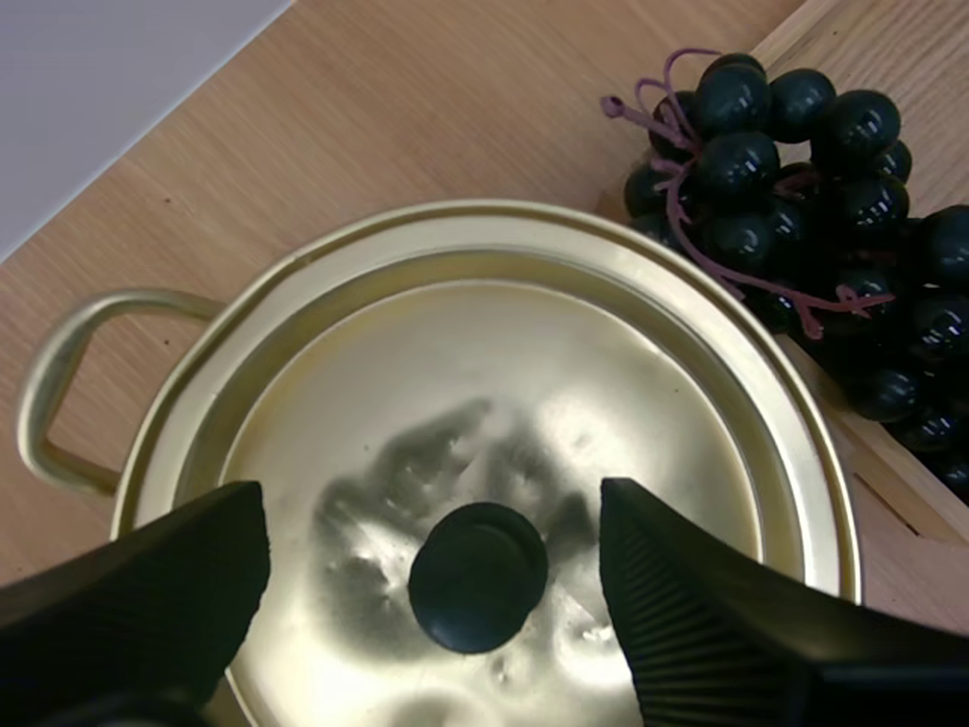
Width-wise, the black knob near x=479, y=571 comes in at 2.3 centimetres.
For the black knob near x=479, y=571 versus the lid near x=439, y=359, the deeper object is the lid.
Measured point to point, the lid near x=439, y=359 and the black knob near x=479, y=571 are 5.4 centimetres apart.
